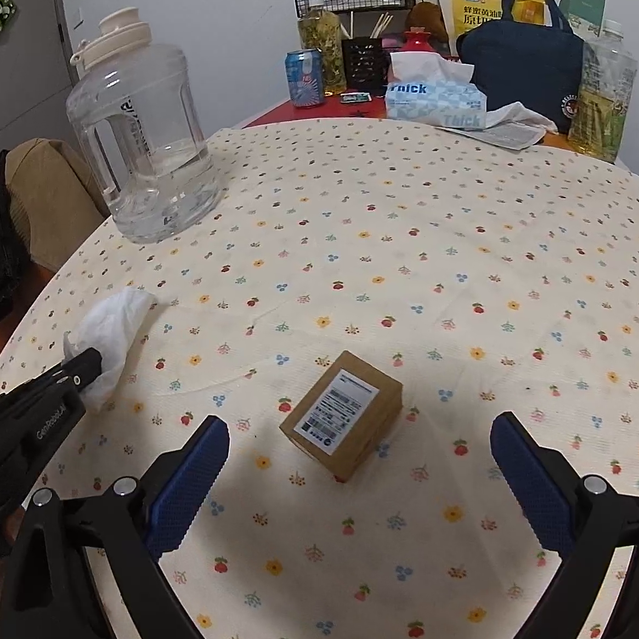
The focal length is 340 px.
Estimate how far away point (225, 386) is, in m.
0.173
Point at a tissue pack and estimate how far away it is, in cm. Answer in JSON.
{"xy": [445, 103], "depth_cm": 37.0}
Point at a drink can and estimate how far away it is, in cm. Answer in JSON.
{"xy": [301, 63], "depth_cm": 45.5}
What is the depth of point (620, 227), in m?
0.253
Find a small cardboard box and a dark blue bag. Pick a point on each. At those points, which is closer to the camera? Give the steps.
Small cardboard box: at (347, 413), depth ~ 13.1 cm
Dark blue bag: at (530, 63), depth ~ 36.0 cm
Depths: 13.1 < 36.0
Closer: small cardboard box
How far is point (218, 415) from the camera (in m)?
0.162
